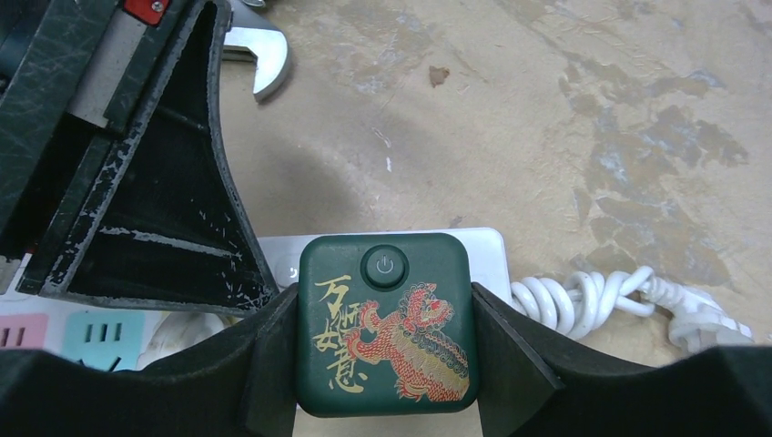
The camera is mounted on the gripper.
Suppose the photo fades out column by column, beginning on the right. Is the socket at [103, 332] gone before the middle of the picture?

no

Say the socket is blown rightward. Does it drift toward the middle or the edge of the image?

the middle

